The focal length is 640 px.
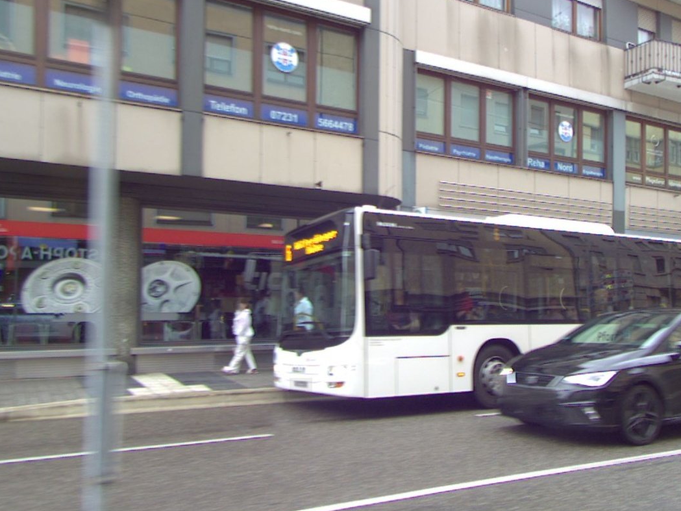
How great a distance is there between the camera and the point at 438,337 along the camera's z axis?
8859mm

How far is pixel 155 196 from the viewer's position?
39.9 ft

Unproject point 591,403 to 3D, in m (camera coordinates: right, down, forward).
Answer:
(2.76, 1.56, 6.80)

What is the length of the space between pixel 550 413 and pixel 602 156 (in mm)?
12757

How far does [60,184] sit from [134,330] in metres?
2.77

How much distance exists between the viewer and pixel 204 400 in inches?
390

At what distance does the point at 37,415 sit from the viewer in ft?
29.2

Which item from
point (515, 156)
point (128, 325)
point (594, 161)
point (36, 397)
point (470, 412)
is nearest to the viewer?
point (470, 412)

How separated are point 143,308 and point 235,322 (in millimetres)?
1750

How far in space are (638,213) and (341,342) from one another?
13708 millimetres

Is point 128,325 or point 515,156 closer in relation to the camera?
point 128,325

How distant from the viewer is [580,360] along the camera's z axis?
6916 mm

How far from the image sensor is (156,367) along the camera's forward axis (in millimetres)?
12206

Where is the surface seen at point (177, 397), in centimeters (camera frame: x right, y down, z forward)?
(-253, 213, 1004)

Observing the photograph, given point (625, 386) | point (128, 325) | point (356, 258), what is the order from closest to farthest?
point (625, 386) < point (356, 258) < point (128, 325)

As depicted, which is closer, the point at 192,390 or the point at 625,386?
the point at 625,386

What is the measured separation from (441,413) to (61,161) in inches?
276

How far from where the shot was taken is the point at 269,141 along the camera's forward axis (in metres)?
12.0

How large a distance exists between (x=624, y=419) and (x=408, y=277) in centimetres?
418

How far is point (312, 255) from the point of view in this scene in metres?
9.44

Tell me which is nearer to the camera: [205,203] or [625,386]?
[625,386]

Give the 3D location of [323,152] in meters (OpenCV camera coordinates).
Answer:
(-0.32, -1.91, 12.58)

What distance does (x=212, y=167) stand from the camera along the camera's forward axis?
11576 mm
